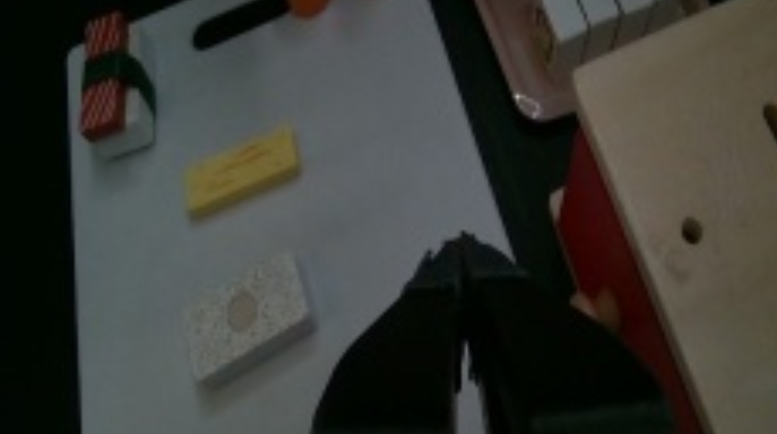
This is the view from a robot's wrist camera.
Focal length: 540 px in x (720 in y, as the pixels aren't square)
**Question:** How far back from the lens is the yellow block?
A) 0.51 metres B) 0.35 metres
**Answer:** B

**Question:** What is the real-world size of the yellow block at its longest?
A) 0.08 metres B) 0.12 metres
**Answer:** A

